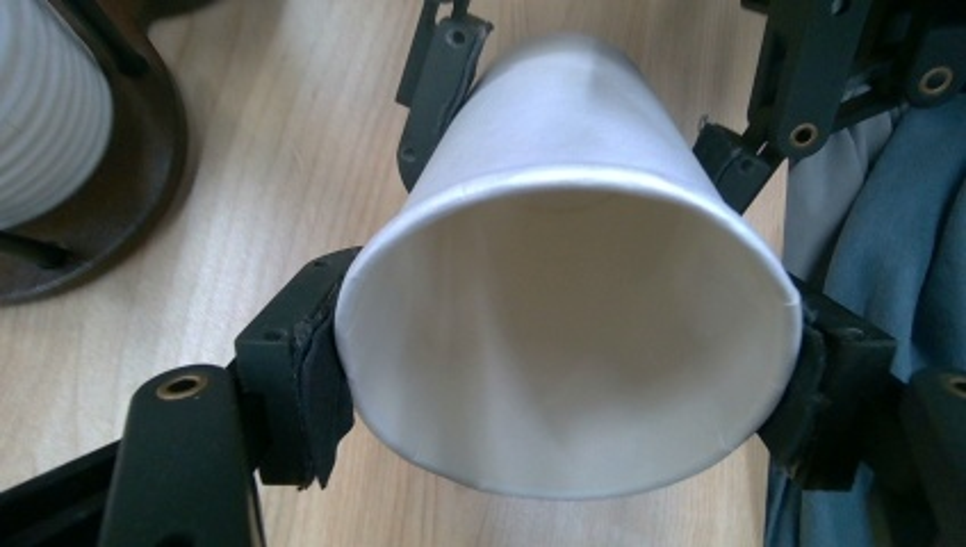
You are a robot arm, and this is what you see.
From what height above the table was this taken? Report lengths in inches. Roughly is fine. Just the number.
7

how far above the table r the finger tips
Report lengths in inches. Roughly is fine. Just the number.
3

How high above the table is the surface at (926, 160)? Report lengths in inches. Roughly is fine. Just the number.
1

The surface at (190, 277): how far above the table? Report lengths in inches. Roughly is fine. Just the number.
0

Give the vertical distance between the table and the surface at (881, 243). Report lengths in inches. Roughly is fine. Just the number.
1

